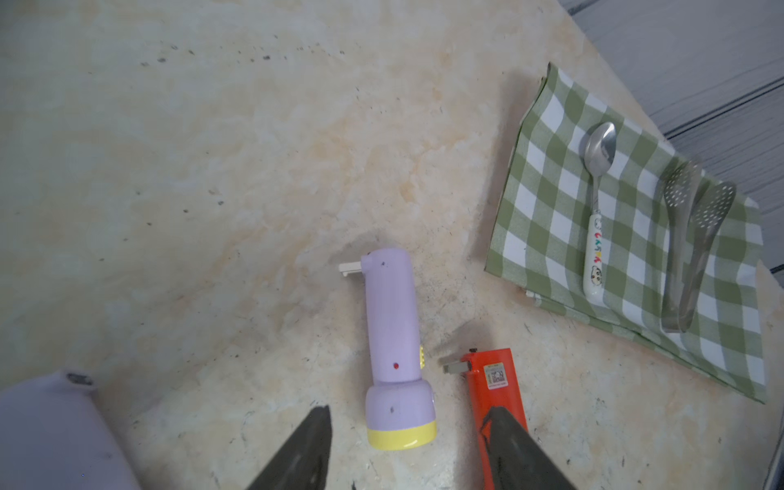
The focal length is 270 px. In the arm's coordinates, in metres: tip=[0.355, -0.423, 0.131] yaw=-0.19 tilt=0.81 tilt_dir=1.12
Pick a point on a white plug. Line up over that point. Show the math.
White plug: at (350, 268)
Where the gripper would land: (366, 386)
Gap right in the image ≈ -0.012 m
Gap up in the image ≈ 0.075 m
Image right, in the arm's axes = (cos(yaw), sin(yaw)) = (cos(-0.19), sin(-0.19)) = (0.982, -0.189)
Image up, in the arm's axes = (-sin(yaw), cos(yaw)) = (0.189, 0.982)
Move = gap right · image right + gap up · image up = -0.012 · (0.982, -0.189) + 0.075 · (0.189, 0.982) = (0.002, 0.076) m
Target = tip + move = (0.355, -0.423) + (0.002, 0.076) = (0.357, -0.347) m
Length of the move = √(0.002² + 0.076²) = 0.076 m
Lined up before the move (within 0.02 m)? 0.076 ≥ 0.02, so no
